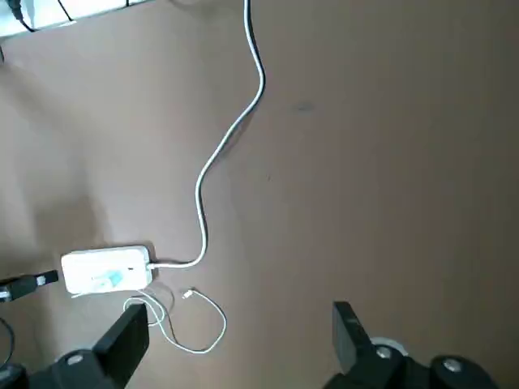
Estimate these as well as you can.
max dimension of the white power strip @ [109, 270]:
18.9 cm
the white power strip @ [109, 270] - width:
9.3 cm
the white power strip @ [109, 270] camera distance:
65.9 cm
